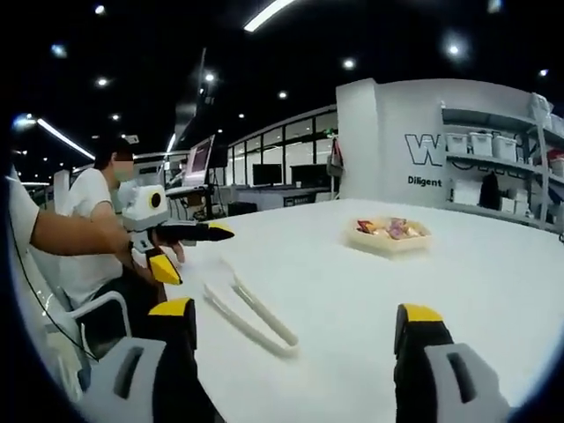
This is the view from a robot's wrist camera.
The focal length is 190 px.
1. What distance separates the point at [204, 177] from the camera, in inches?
about 30.2in
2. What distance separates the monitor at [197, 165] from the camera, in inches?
about 32.9in
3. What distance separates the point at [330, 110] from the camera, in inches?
about 130.0in
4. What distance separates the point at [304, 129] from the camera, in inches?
about 152.1in
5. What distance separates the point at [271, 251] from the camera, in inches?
about 14.8in
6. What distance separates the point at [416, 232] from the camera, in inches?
about 14.1in
